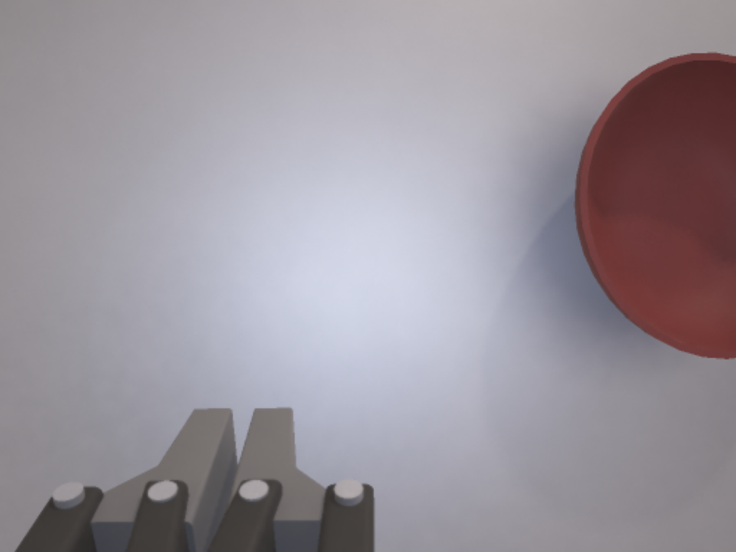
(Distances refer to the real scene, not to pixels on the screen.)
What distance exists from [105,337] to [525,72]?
0.672ft

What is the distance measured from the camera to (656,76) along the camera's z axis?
0.259 meters

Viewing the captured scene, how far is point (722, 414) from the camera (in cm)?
29.1

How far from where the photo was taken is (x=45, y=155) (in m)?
0.242

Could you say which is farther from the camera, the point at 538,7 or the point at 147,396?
the point at 538,7

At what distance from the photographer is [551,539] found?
27.2cm

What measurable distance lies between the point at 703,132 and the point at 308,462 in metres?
0.223

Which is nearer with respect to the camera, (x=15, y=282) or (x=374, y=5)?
(x=15, y=282)

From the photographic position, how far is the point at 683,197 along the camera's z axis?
289mm

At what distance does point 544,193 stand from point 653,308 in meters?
0.067

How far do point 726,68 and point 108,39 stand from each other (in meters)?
0.247

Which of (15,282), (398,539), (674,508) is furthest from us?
(674,508)

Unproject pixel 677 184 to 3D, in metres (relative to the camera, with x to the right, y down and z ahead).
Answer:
(0.138, -0.041, 0.289)

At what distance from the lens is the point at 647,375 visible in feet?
0.934

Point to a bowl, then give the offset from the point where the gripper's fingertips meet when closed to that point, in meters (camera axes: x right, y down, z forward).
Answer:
(666, 203), offset (0.158, -0.066, 0.154)

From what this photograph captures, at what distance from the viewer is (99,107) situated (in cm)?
24.7

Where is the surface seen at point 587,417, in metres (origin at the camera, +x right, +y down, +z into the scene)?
(0.094, 0.061, 0.278)

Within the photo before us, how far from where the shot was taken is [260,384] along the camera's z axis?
0.253m
